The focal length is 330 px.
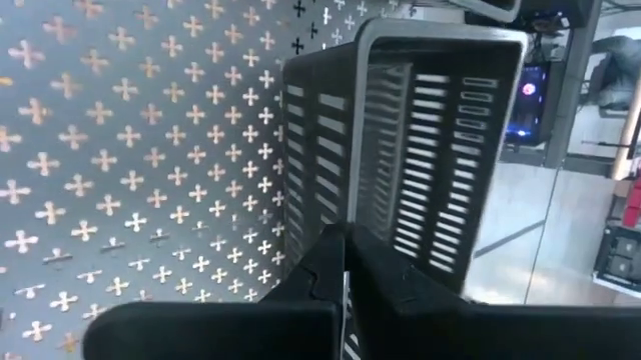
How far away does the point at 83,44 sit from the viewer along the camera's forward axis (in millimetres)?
137

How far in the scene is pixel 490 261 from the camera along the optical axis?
9.666 feet

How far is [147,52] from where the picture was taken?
0.492 feet

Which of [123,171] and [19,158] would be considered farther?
[123,171]

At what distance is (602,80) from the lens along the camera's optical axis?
6.034 feet

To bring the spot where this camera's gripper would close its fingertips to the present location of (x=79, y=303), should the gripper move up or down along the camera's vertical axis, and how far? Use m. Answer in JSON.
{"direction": "down", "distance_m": 0.043}

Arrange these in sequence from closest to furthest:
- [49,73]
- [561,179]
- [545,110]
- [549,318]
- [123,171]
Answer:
[549,318]
[49,73]
[123,171]
[545,110]
[561,179]

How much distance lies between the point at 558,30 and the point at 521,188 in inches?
60.88

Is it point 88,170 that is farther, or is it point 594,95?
point 594,95

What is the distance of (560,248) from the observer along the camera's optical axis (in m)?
3.313

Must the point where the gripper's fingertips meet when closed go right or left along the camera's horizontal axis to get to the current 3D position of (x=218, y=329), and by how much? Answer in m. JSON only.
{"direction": "left", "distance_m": 0.022}

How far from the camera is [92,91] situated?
142 millimetres

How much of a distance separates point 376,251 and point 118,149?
13.4cm

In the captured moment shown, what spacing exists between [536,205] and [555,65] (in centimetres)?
176.2

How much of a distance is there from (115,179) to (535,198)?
3771mm

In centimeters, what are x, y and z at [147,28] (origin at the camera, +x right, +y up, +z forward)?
(-7.8, 7.1, 14.8)

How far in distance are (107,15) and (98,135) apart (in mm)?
53

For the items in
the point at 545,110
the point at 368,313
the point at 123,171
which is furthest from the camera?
the point at 545,110

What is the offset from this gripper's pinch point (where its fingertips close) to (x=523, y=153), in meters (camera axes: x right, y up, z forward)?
(1.503, 0.228, 2.258)

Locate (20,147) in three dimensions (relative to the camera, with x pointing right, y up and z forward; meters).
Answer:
(-0.123, 0.014, 0.133)

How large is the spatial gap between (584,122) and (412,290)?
2.668m

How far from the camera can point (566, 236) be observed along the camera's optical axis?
3.222 metres

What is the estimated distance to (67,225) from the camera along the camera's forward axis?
0.491 ft

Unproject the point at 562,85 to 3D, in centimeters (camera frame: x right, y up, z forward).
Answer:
(152.7, 60.3, 200.1)

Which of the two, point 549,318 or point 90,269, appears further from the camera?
point 90,269

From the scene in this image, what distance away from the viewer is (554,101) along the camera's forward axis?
6.736 feet

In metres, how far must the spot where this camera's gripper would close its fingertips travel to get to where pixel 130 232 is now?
0.122
